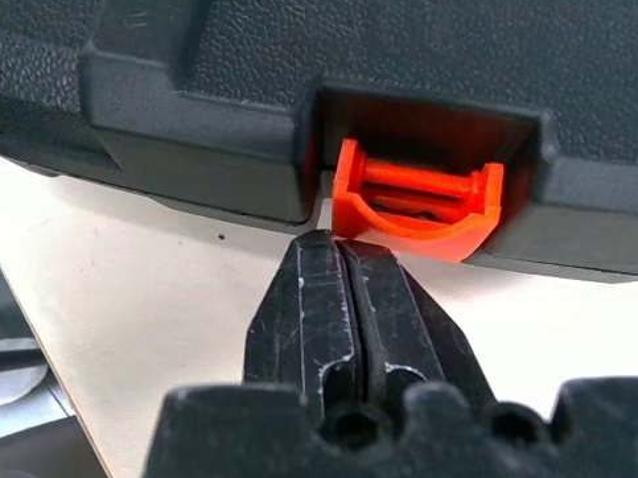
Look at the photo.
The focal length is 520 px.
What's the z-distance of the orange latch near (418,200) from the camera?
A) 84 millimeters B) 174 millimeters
A
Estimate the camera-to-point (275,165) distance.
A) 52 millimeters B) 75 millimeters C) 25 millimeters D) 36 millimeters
B
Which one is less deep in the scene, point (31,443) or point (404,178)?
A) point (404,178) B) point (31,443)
A
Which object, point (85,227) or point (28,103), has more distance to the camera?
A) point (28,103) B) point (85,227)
B
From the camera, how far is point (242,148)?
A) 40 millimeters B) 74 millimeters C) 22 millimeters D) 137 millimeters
B
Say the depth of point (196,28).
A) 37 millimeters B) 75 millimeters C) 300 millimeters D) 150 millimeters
B
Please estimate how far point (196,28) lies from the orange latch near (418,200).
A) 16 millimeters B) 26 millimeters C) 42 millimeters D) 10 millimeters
C
